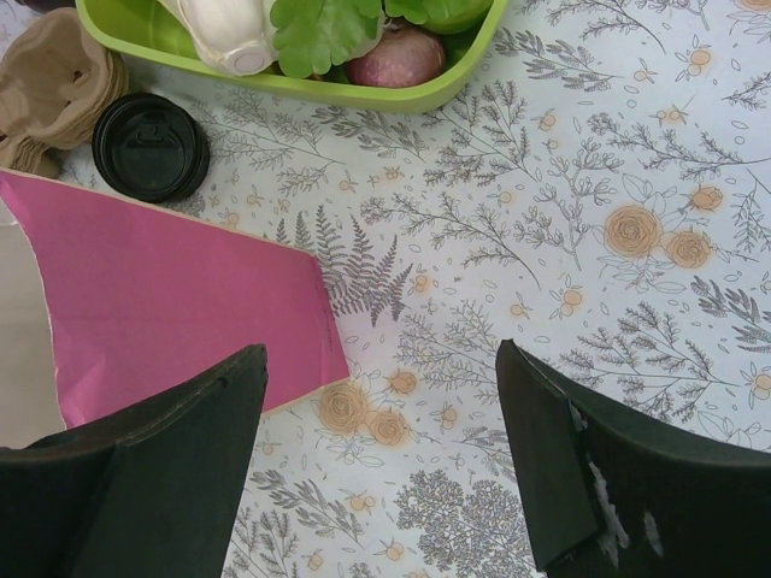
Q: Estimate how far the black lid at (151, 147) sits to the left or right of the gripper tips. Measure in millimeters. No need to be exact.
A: 211 millimeters left
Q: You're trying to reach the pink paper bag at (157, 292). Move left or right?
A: left
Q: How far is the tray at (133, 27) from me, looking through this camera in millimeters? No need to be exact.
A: 426 millimeters
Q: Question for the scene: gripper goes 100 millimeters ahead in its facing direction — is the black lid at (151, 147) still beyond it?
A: yes
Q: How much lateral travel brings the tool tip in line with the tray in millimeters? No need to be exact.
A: 230 millimeters left
